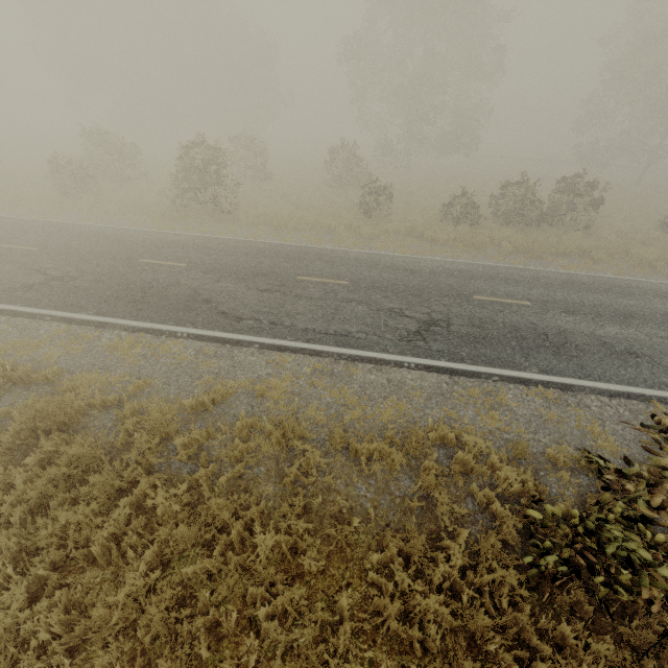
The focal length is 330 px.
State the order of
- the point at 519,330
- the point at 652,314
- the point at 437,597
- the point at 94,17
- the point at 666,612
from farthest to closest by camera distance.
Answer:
the point at 94,17 > the point at 652,314 > the point at 519,330 > the point at 666,612 > the point at 437,597

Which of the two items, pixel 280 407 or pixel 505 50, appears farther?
pixel 505 50

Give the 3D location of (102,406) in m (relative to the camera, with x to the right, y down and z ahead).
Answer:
(-4.53, 1.42, 6.55)

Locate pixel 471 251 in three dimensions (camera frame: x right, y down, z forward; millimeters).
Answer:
(6321, -3822, 15383)

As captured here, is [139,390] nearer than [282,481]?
No

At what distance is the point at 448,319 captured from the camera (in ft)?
31.5

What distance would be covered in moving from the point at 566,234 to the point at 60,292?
22391 mm

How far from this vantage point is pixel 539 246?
15.0 metres

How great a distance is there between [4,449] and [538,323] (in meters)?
12.4

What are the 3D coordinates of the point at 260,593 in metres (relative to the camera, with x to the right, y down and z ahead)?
(-0.92, 3.25, 4.19)

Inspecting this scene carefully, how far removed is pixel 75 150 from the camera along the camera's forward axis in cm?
3462

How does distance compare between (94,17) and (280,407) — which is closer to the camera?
(280,407)

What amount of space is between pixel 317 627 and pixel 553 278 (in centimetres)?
1337

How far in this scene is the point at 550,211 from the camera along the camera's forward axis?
18.2 meters

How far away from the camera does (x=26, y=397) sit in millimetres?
6785

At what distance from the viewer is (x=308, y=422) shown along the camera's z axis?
6.50m

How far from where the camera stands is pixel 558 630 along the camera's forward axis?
4.06m

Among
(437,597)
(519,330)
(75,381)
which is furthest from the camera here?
(519,330)

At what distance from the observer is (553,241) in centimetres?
1678

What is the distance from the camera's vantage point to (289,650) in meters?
3.95

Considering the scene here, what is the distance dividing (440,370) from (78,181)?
23.1 m
